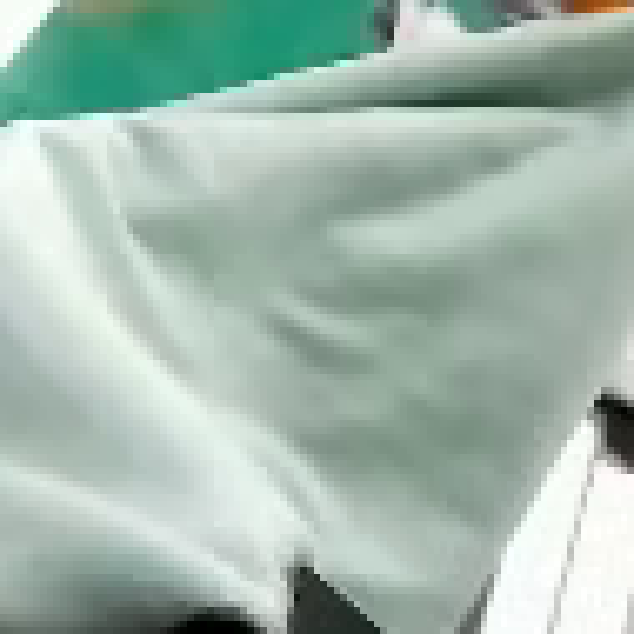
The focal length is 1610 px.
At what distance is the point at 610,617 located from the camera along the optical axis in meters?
0.867

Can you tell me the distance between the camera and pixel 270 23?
960 mm

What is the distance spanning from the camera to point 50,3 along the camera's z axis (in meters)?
0.847

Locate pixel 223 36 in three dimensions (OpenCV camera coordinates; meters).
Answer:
(-0.054, -0.161, 0.925)

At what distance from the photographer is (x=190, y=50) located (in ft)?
2.951

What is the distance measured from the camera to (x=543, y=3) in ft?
3.891

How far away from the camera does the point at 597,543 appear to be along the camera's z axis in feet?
2.929

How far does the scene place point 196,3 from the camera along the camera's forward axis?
0.927 m

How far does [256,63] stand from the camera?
0.931m

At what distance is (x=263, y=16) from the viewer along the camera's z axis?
0.958 m
